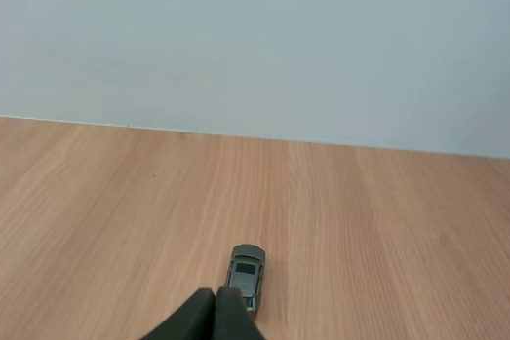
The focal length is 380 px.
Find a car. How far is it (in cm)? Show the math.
Pixel: (246, 267)
Opposite edges: (227, 276), (261, 280)
Span in the image = sqrt((261 - 227)**2 + (280 - 276)**2) = 34 px
Actual span ~ 2.4 cm
Distance = focal length * actual span / span in the image = 380 * 2.4 / 34 = 26.8 cm
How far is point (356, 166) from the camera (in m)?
0.432
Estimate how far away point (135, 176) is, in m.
0.387
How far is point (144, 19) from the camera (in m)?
0.399
